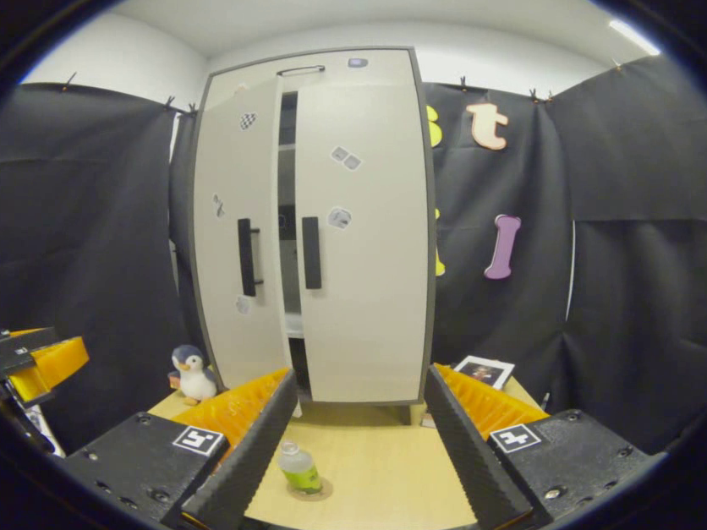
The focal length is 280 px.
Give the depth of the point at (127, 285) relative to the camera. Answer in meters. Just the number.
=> 0.841
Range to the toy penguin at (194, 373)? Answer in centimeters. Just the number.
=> 64.0
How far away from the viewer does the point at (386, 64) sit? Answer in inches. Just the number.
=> 18.2
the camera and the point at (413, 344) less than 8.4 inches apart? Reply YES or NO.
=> NO
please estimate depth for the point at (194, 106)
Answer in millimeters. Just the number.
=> 1025
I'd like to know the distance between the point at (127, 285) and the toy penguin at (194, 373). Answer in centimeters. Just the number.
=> 58.6
